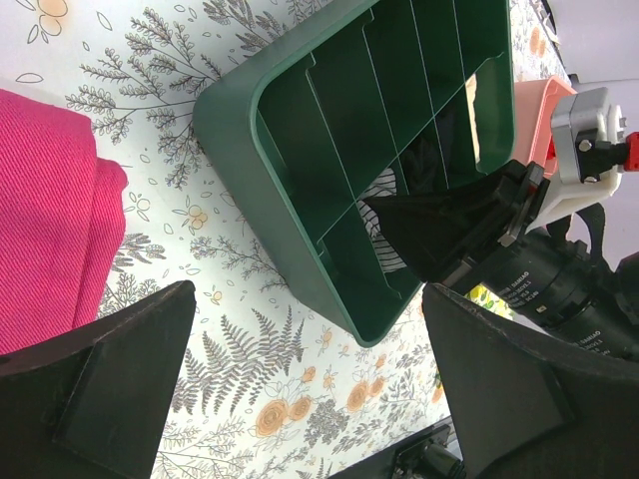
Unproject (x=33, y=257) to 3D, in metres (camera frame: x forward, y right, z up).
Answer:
(0.182, -0.131, -0.007)

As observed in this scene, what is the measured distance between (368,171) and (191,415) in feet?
0.803

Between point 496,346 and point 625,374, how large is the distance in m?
0.029

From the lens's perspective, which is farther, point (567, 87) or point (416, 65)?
point (567, 87)

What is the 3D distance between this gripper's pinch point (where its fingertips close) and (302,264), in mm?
132

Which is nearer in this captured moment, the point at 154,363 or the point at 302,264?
the point at 154,363

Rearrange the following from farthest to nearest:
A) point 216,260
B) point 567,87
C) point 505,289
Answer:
point 567,87, point 216,260, point 505,289

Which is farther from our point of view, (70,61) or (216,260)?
(216,260)

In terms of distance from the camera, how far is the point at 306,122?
0.879 feet

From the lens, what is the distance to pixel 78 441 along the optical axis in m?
0.077

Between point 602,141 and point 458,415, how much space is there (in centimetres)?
16.2

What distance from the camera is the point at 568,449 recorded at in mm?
67

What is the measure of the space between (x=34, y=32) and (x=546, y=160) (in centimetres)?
65.0

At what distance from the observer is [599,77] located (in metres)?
0.799

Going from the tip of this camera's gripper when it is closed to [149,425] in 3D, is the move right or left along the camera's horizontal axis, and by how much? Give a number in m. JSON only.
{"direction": "left", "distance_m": 0.045}

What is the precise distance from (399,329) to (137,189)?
39.6 centimetres

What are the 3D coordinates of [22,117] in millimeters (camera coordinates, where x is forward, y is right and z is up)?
(170, -127, 55)

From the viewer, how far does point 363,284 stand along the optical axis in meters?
0.364

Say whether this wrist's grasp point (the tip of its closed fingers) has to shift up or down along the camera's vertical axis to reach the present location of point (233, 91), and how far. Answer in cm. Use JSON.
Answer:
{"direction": "up", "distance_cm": 10.0}

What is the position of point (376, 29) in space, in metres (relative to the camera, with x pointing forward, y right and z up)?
(0.319, 0.054, 0.175)

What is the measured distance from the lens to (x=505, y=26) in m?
0.365

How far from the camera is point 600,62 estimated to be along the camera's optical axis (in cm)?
75.2

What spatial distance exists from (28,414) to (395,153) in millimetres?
291

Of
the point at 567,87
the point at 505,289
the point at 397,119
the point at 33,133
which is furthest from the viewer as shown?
the point at 567,87

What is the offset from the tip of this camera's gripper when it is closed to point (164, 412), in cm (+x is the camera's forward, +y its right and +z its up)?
(-2.8, -4.5, -3.5)

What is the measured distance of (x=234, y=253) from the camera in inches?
12.24

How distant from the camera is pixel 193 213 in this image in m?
0.277
